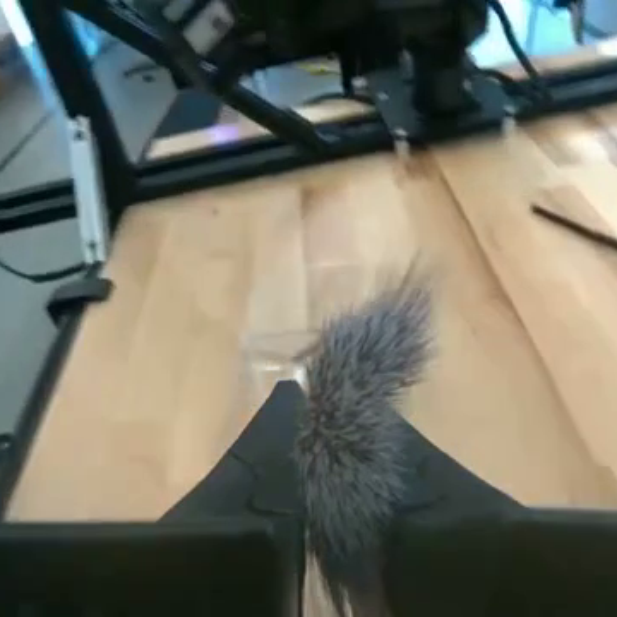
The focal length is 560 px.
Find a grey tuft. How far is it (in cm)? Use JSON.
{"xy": [365, 453], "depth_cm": 7.6}
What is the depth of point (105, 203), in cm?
60.2
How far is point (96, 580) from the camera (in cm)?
3.6
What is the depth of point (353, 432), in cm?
8.3
